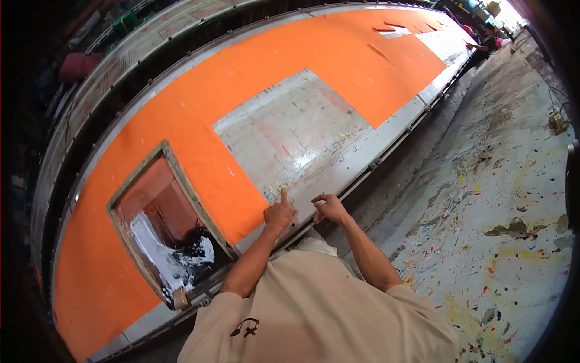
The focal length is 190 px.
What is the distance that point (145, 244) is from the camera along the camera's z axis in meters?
0.564

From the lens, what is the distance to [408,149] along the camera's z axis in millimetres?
1616

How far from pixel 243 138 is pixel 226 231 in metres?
0.380

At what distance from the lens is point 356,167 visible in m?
0.736

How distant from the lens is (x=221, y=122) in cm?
73.8

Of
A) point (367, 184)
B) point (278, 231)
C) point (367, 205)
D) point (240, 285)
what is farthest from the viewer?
point (367, 184)

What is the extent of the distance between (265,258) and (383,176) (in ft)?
4.891

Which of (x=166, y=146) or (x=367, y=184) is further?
(x=367, y=184)

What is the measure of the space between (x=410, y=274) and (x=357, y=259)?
37.7cm

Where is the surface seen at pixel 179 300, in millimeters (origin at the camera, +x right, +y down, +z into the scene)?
(-445, 433, 501)

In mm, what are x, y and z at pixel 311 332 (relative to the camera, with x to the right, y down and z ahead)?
(20, 190, 186)

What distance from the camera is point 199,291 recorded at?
553 millimetres

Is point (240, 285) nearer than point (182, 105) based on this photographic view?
Yes

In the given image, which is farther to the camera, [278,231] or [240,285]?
[278,231]

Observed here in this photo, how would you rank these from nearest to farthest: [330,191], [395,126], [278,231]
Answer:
[278,231]
[330,191]
[395,126]

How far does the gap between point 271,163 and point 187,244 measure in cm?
45.9

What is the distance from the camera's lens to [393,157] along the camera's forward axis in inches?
64.97

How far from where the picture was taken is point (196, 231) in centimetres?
61.2

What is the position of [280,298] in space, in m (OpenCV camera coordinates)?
(-0.028, 0.200, 0.289)

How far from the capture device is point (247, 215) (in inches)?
25.70

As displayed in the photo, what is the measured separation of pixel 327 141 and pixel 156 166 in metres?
0.715

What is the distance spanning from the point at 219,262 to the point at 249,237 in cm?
16.0

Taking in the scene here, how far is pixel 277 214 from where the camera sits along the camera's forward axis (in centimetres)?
58.8
